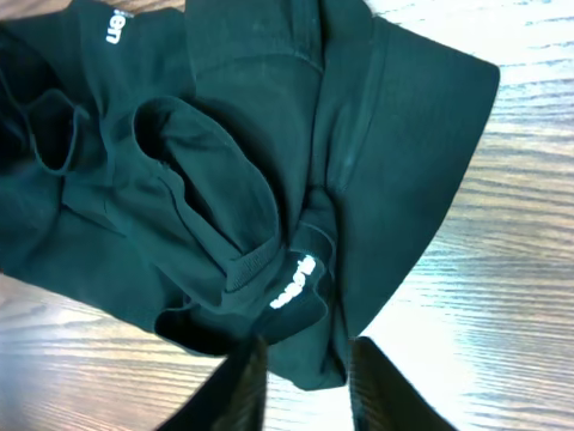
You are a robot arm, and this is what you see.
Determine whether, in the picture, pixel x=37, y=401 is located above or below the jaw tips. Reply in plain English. Pixel x=37, y=401 appears below the jaw tips in the picture.
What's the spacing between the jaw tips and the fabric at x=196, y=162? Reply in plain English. 6.0 inches away.
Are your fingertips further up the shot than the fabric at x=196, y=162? No.
